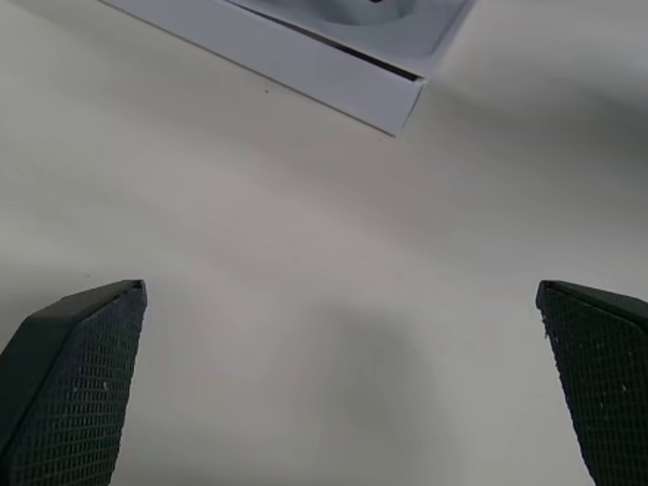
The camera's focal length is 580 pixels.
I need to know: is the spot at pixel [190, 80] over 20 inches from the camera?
No.

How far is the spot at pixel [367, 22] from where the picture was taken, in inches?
8.3

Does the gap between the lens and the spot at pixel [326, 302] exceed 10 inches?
No.

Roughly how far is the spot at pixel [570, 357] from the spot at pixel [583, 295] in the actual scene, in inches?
0.4

